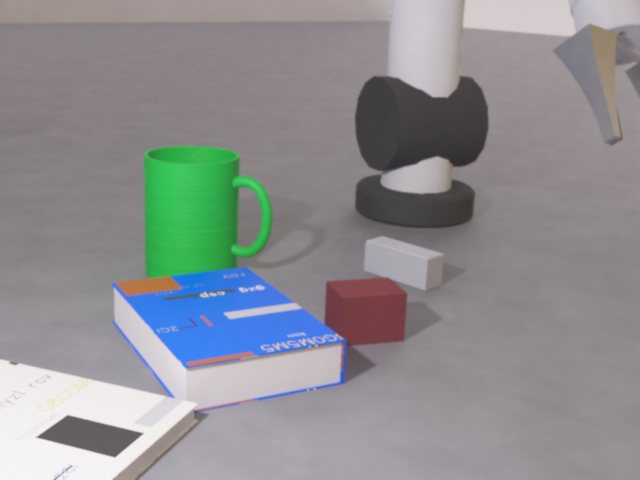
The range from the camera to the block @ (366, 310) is 68.8 centimeters.
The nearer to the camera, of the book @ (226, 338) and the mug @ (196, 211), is the book.
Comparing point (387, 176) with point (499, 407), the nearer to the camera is point (499, 407).
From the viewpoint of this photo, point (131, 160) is 132.4 centimeters away.
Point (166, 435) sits 53.2 centimeters from the camera.
